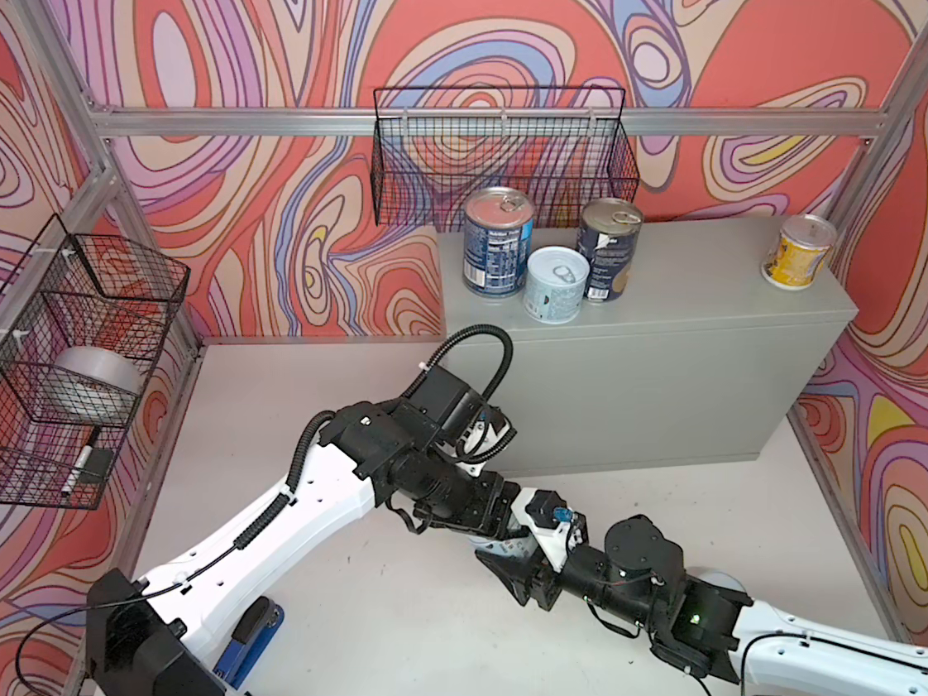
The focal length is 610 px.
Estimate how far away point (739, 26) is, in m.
0.86
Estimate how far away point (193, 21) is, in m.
0.84
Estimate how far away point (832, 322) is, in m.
0.81
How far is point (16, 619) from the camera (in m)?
0.77
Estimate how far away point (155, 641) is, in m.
0.40
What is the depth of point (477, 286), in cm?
78.7
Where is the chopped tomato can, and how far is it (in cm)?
(609, 228), 73.1 cm
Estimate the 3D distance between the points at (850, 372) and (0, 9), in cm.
134.8
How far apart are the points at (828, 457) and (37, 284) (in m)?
1.28
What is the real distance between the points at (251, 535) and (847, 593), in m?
0.90
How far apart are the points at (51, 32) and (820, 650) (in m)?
1.14
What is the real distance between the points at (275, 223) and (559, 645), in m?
0.84
